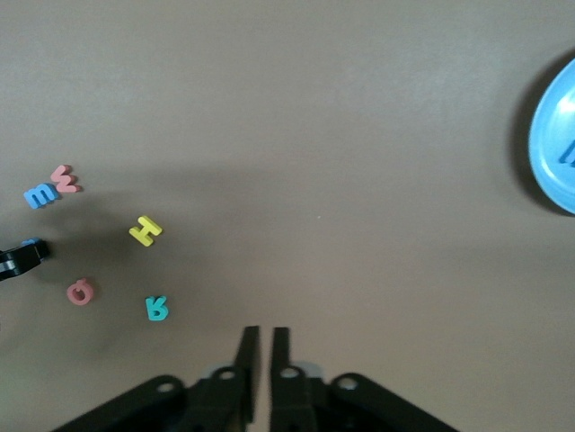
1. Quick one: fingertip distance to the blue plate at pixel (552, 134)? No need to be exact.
41 cm
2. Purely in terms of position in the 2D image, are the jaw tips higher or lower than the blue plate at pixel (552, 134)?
lower
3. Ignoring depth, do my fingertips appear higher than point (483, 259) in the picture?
no
